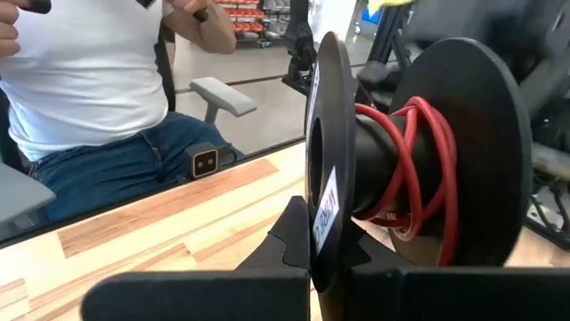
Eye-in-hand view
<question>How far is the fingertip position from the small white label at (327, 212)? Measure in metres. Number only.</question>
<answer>0.031</answer>
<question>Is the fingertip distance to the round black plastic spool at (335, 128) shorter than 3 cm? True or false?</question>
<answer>False.</answer>
